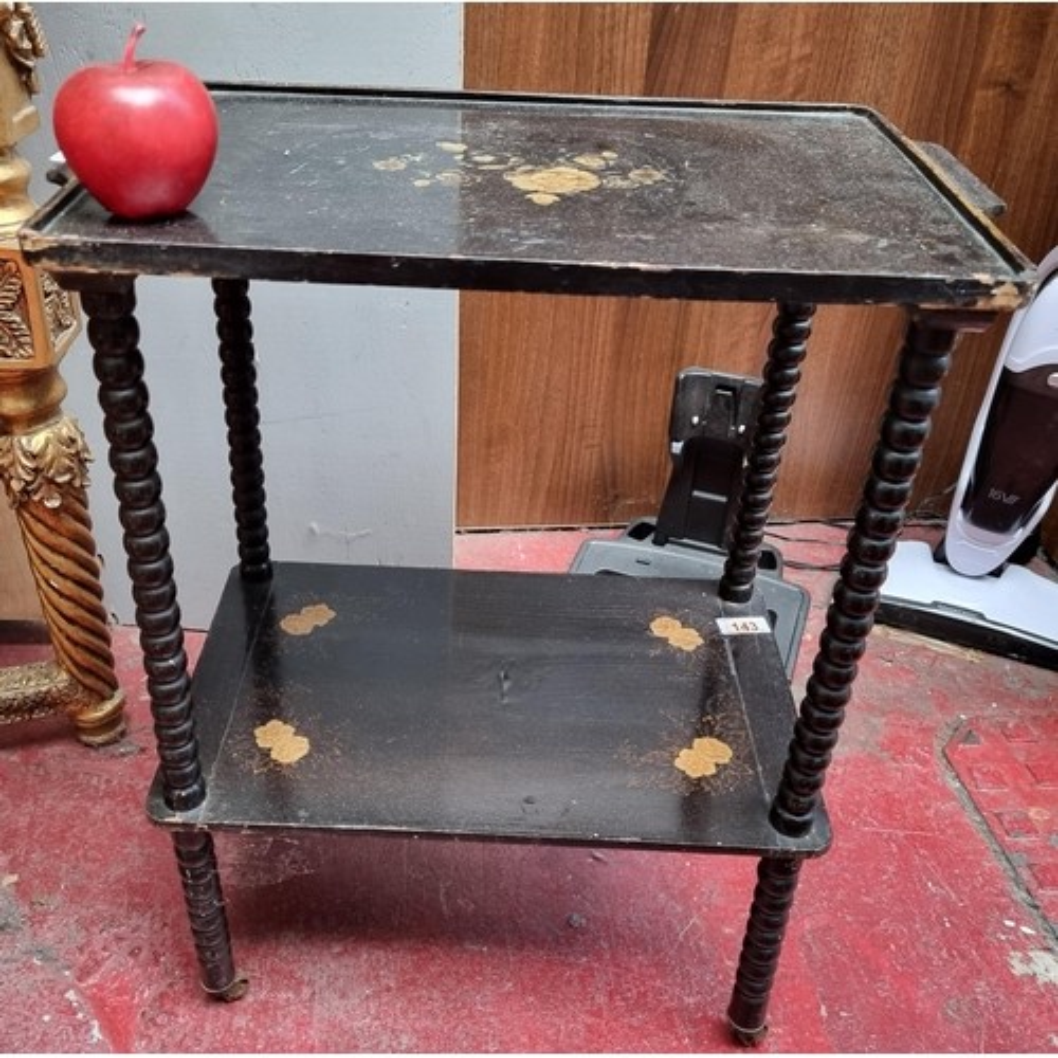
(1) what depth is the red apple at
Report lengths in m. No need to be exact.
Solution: 1.1 m.
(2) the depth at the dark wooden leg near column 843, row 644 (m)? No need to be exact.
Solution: 1.2 m.
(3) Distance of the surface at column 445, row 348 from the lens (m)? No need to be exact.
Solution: 1.7 m.
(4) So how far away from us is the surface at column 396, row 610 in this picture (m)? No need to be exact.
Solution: 1.5 m.
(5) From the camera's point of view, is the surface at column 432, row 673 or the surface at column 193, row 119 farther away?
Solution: The surface at column 432, row 673.
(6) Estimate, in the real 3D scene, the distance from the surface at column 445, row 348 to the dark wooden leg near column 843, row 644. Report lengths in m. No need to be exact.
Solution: 0.6 m.
